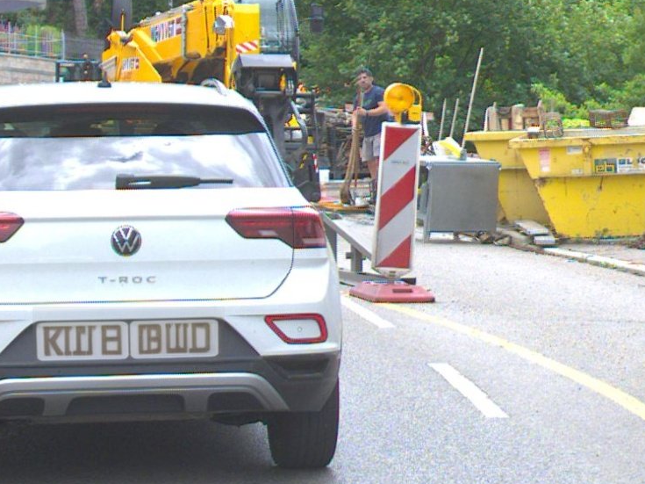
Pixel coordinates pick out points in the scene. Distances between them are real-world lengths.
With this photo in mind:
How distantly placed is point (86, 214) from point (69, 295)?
0.29m

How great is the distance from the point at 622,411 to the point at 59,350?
4.21 meters

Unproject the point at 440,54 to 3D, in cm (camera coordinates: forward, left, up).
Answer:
(7101, -280, 439)

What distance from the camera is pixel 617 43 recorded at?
72.7 meters

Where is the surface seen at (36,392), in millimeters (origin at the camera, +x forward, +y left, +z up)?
(10777, 1017, -530)

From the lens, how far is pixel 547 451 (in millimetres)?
12750

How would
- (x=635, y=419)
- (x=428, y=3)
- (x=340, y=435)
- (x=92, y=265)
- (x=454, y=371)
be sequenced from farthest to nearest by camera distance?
1. (x=428, y=3)
2. (x=454, y=371)
3. (x=635, y=419)
4. (x=340, y=435)
5. (x=92, y=265)

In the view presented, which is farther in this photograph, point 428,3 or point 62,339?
point 428,3

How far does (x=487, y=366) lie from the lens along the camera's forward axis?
16.6 metres

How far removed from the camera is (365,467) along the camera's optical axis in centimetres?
1143

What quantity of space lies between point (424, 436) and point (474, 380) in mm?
2217

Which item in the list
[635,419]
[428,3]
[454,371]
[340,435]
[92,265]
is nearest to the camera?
[92,265]

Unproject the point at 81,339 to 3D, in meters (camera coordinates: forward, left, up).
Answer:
(10.67, 0.85, -0.34)

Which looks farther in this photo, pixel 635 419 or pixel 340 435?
pixel 635 419

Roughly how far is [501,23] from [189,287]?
61115mm

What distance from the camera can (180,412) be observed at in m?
10.8

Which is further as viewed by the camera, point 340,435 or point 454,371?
point 454,371

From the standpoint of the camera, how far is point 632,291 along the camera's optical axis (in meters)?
23.2

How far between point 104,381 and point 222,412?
0.44m

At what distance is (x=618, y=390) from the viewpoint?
15.2 m

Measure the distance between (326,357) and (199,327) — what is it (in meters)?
0.53

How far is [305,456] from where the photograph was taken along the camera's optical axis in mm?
11813

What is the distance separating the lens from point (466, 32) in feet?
248
